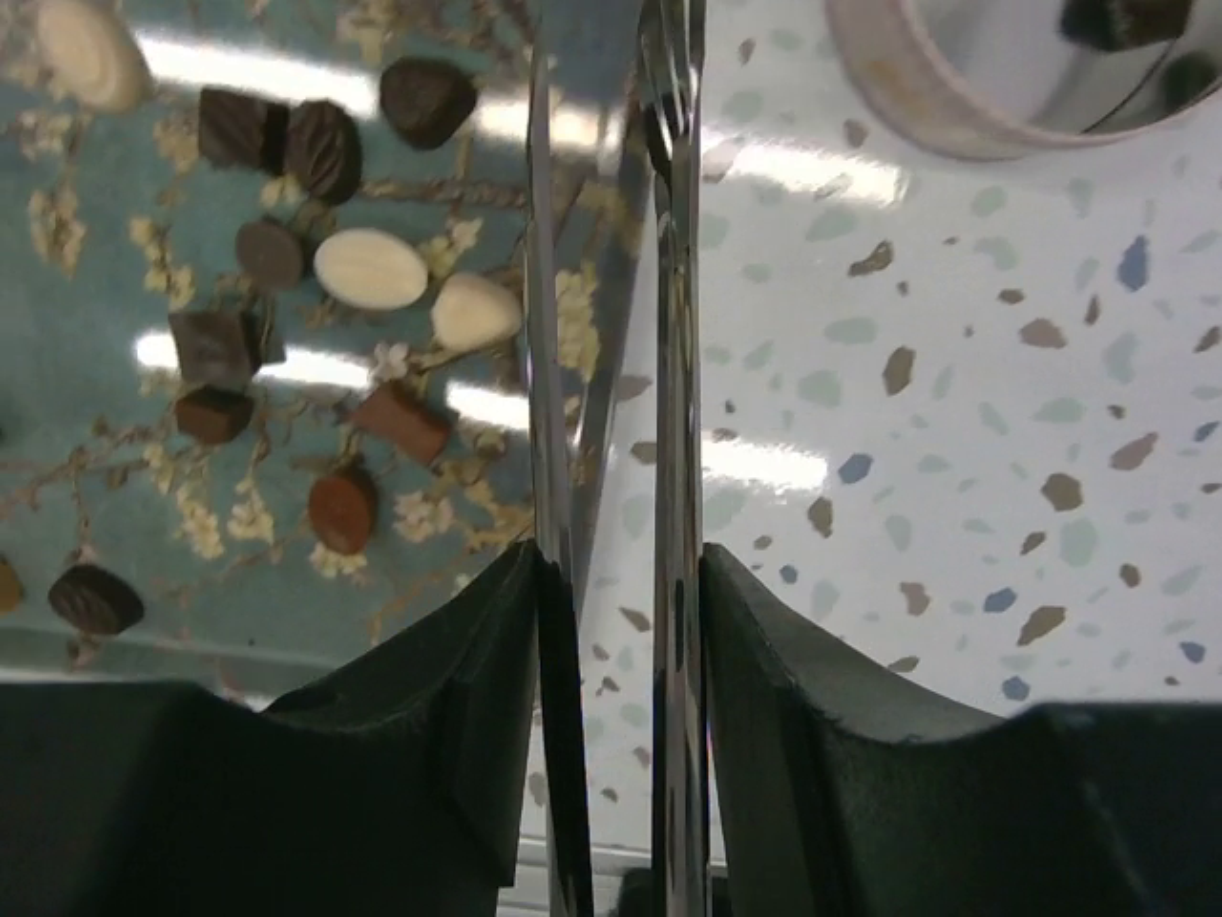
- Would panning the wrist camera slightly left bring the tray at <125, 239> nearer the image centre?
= yes
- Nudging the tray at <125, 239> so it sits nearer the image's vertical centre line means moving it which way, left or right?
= right
